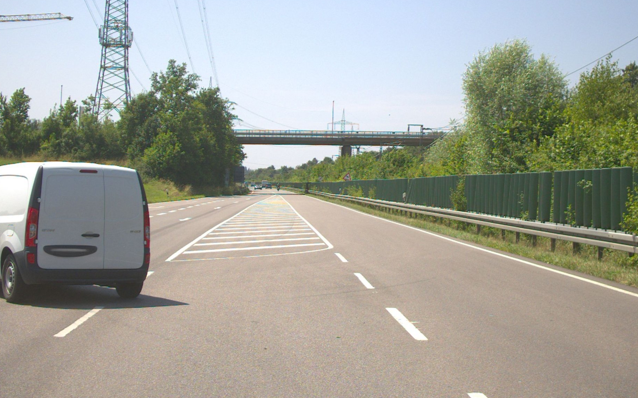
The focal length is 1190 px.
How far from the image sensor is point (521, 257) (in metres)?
25.7

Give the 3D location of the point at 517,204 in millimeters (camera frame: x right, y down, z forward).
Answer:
(5562, 156, 33417)

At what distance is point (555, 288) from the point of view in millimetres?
18204

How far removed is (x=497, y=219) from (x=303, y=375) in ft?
84.1

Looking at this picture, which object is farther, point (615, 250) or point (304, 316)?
point (615, 250)

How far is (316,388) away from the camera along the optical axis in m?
9.04

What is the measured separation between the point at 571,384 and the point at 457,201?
116ft

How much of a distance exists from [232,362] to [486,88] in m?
39.2

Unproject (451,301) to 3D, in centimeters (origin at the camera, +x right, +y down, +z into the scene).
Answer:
(175, 135, 1573)

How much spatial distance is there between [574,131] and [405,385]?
29.6 metres

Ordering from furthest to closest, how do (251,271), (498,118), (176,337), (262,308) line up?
1. (498,118)
2. (251,271)
3. (262,308)
4. (176,337)

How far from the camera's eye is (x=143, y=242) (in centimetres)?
1482

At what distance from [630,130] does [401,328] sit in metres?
21.6

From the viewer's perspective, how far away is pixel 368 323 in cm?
1315

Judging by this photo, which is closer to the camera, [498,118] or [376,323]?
[376,323]

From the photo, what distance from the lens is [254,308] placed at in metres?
14.5

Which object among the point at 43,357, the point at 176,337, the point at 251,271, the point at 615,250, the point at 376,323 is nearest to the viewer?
the point at 43,357

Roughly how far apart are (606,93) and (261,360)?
30.1 meters

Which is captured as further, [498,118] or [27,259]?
[498,118]

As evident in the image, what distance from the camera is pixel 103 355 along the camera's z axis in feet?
34.4

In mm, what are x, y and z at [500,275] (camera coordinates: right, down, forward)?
(3110, 1304, 20486)

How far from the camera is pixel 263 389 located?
8881 millimetres

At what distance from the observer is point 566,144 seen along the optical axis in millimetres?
39144
